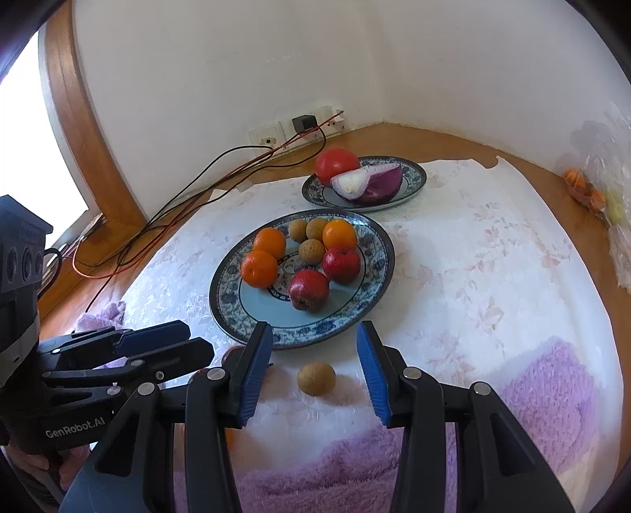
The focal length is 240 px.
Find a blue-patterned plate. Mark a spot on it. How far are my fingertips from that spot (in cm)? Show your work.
Where the fingertips would meet: at (316, 333), depth ≈ 12.9 cm
Blue-patterned plate: at (237, 305), depth ≈ 21.3 cm
Ahead = object depth − fingertip depth = 21.3 − 12.9 = 8.4 cm
Right of the fingertips ≈ -7.2 cm
Down from the fingertips ≈ -0.1 cm
Distance = √(ahead² + right² + down²) = √(8.4² + (-7.2)² + (-0.1)²) = 11.1 cm
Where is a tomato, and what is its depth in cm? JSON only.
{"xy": [334, 161], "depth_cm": 31.3}
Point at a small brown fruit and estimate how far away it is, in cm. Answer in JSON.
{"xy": [316, 378], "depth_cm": 13.4}
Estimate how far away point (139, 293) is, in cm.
28.8
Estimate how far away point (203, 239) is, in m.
0.346
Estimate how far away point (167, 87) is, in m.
0.368
